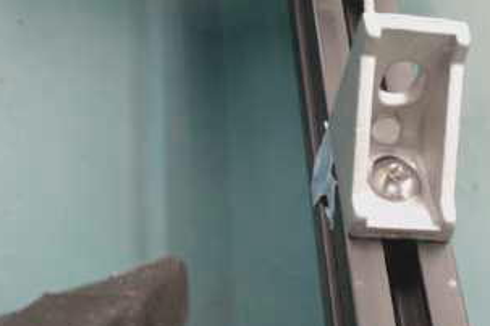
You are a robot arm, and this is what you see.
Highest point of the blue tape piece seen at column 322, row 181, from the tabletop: 34mm
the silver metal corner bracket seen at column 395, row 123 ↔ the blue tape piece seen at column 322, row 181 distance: 18mm
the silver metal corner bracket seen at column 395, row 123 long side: 38mm
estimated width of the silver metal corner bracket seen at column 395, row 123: 23mm
